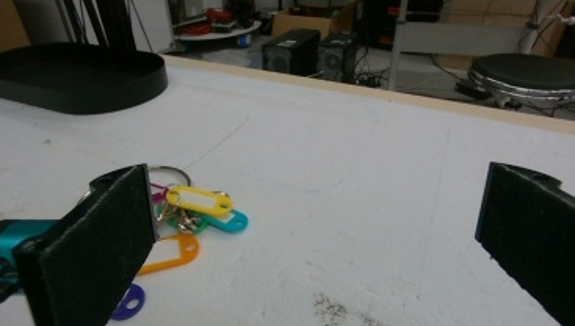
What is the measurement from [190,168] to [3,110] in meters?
0.30

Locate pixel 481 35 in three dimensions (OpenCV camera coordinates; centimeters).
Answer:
(100.2, -65.9, 177.2)

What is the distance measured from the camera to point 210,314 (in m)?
0.19

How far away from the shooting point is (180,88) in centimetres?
46.1

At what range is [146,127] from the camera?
1.204ft

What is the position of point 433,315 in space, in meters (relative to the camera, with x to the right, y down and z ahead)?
(0.079, 0.083, 0.187)

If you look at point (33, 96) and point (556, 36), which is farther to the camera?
point (556, 36)

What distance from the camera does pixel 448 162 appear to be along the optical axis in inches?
12.09

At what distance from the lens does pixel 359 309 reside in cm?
19.0

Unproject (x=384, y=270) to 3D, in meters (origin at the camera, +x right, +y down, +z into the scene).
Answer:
(0.060, 0.066, 0.212)

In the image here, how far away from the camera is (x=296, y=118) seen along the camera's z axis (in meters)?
0.38

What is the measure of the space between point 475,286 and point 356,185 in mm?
110

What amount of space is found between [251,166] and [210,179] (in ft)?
0.12

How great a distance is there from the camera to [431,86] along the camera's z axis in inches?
85.05

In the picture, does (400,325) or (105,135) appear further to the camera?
(105,135)

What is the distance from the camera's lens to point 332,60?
182.0cm

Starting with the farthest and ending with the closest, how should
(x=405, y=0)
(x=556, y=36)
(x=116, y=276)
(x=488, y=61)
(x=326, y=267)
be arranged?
(x=556, y=36), (x=405, y=0), (x=488, y=61), (x=326, y=267), (x=116, y=276)

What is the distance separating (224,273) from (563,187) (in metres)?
0.27

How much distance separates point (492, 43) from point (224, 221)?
1984mm

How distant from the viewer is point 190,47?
9.666ft

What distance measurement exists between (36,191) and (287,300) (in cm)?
23.1

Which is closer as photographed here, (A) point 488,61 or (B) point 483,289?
(B) point 483,289

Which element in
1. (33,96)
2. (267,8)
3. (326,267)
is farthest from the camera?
(267,8)
